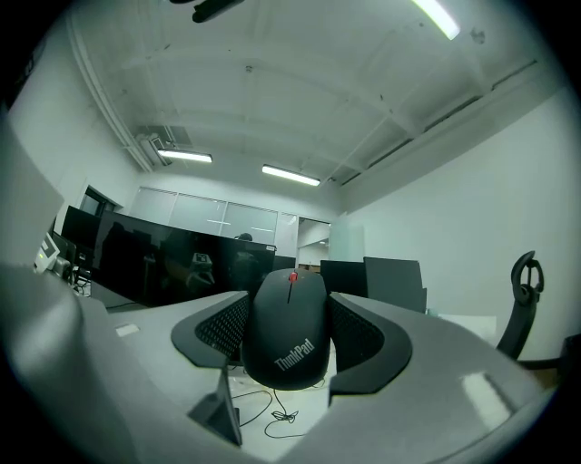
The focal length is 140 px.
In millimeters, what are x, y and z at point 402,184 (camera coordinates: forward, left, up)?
(1937, -1923, 741)

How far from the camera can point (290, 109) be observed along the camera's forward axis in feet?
6.32

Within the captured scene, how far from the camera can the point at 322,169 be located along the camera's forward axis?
11.120 ft

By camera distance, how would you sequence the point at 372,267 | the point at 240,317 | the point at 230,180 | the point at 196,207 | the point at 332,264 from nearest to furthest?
1. the point at 240,317
2. the point at 372,267
3. the point at 332,264
4. the point at 196,207
5. the point at 230,180

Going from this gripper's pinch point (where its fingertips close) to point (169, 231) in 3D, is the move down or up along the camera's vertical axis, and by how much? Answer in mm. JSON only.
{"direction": "up", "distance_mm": 41}

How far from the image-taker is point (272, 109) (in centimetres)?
194.5

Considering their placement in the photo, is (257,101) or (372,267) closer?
(372,267)

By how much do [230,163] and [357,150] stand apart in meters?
2.99

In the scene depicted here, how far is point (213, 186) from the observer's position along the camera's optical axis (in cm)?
278.6

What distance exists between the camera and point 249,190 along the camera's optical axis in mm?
3031

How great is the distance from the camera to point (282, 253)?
294.2 cm

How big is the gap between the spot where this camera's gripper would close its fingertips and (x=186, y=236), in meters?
0.34

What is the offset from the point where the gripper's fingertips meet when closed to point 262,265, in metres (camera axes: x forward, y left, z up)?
(0.251, 0.072, -0.050)

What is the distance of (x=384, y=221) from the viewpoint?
7.255ft

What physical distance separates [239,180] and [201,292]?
3.15 metres

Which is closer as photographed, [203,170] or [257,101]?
[257,101]

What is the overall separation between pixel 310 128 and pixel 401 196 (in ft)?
6.83

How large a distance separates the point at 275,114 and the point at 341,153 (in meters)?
1.62

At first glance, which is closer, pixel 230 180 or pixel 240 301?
pixel 240 301

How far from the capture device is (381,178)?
2.46 metres

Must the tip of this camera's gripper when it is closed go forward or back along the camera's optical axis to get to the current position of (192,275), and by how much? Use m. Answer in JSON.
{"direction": "forward", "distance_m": 0.188}

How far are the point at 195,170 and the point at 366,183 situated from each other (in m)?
4.05

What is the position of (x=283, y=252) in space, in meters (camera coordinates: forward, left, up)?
(2.953, 0.179, -0.559)

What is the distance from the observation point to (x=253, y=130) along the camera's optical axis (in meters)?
2.22

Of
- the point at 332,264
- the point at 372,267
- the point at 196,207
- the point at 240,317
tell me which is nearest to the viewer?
the point at 240,317

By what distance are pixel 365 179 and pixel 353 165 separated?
0.47 metres

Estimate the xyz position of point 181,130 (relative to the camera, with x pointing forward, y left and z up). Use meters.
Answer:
(2.237, 2.555, 2.222)
